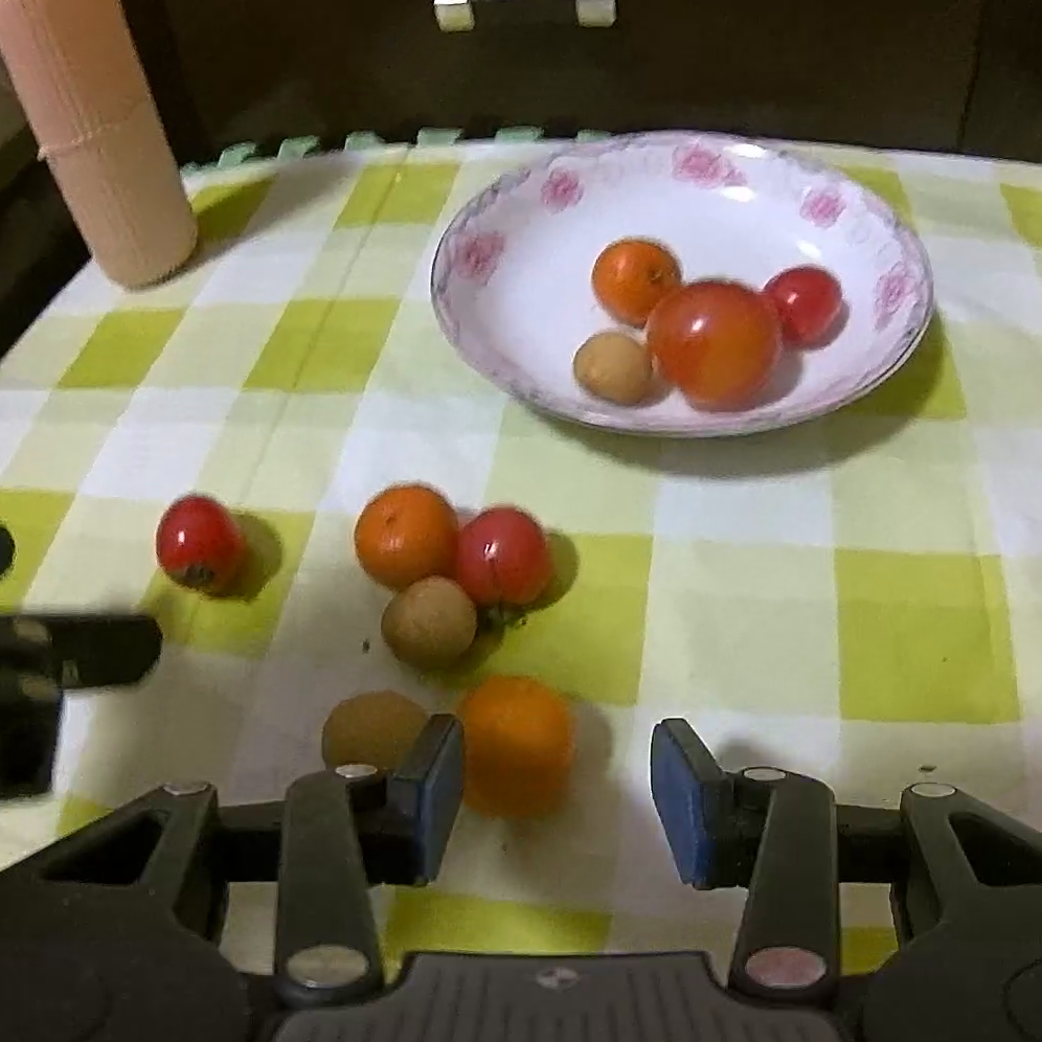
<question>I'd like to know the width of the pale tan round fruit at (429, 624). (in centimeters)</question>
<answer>~2.5 centimeters</answer>
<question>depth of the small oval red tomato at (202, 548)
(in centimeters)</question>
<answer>~21.9 centimeters</answer>
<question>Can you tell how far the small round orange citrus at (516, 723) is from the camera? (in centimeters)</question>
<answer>~17.7 centimeters</answer>
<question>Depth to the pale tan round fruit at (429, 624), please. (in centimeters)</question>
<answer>~20.4 centimeters</answer>
